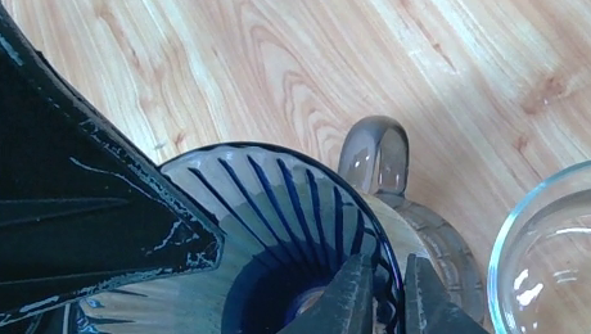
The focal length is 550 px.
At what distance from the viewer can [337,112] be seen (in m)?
0.33

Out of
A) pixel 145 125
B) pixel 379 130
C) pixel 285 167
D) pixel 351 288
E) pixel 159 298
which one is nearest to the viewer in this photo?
pixel 351 288

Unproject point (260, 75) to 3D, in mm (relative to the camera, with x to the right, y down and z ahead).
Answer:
(-20, -56, 354)

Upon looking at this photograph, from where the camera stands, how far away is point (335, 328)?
0.09m

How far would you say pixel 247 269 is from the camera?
0.630ft

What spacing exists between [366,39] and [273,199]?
0.19 metres

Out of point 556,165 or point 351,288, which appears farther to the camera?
point 556,165

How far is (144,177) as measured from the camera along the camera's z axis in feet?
0.49

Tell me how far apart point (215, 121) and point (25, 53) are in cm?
23.7

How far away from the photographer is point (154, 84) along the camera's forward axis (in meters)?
0.38

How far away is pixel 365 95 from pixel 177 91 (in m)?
0.13

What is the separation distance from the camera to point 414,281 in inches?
4.58

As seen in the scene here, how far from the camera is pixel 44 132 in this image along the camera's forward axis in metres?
0.13

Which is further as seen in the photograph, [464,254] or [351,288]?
[464,254]

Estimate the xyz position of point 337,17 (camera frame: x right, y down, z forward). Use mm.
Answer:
(27, -91, 345)

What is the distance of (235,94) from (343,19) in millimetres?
81

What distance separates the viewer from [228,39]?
372 millimetres

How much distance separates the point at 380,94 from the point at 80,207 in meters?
0.21

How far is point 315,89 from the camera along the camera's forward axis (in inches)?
13.25

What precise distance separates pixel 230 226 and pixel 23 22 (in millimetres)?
340

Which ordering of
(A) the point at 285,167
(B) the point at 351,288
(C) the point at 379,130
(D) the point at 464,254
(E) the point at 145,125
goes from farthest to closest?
(E) the point at 145,125
(D) the point at 464,254
(C) the point at 379,130
(A) the point at 285,167
(B) the point at 351,288

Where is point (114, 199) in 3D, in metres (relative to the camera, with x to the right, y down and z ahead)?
(-0.044, 0.008, 0.145)

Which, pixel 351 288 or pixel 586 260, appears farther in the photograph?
pixel 586 260
